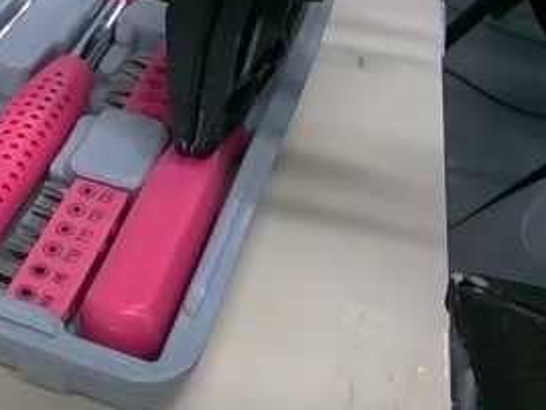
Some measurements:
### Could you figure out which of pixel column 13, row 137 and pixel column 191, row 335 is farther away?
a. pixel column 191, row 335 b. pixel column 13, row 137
b

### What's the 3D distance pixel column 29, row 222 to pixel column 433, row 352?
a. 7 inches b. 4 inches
b

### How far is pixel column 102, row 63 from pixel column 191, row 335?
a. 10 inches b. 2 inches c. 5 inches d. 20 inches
c

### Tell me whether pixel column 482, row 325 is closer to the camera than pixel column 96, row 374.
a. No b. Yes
b

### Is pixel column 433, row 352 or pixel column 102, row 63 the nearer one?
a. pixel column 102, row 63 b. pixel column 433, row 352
b

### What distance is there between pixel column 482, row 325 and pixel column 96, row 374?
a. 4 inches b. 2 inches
a

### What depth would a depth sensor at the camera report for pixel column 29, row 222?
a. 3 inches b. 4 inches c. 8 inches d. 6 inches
c

